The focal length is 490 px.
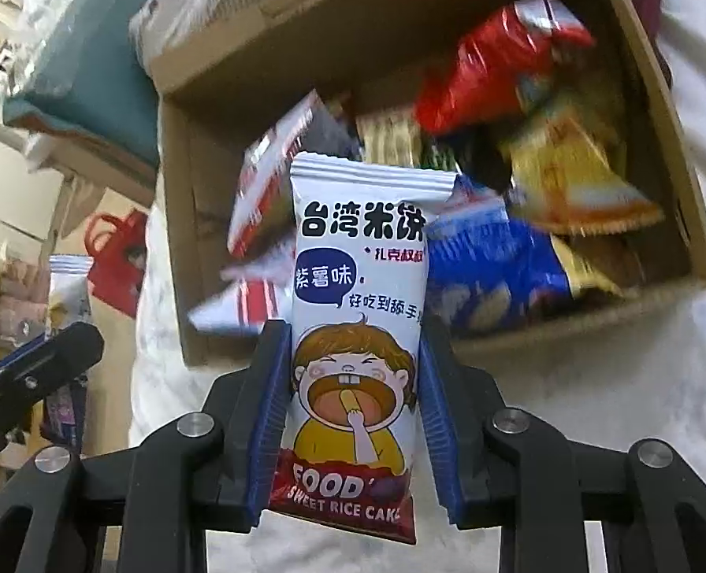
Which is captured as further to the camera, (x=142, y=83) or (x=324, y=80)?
(x=142, y=83)

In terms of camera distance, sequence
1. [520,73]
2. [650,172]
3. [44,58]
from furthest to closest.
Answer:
1. [44,58]
2. [650,172]
3. [520,73]

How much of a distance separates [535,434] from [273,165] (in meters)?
0.220

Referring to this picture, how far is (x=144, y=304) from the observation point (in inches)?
20.72

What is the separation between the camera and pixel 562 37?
0.571 feet

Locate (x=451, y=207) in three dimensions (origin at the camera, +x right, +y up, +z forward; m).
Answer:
(0.047, 0.037, 0.227)

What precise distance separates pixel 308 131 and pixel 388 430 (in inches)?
7.44

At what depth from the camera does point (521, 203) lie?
0.216 m

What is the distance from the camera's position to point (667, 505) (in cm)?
5.6

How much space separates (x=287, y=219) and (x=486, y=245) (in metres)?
0.135

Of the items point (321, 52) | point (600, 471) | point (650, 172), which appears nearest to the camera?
point (600, 471)

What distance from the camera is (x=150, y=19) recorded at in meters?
0.538

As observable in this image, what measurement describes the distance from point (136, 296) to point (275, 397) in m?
1.143

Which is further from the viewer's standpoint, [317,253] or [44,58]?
[44,58]

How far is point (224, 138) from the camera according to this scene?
1.088 feet

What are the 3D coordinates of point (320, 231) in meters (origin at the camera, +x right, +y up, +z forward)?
(-0.008, 0.013, 0.116)

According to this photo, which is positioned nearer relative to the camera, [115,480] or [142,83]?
[115,480]

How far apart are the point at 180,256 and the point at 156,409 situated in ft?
0.716

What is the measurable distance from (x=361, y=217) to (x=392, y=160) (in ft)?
0.400

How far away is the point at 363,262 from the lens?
0.113m

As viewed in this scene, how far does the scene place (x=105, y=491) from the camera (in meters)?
0.069

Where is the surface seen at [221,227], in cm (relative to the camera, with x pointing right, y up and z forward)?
(-9.0, 3.9, 32.1)

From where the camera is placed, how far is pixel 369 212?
0.115 metres
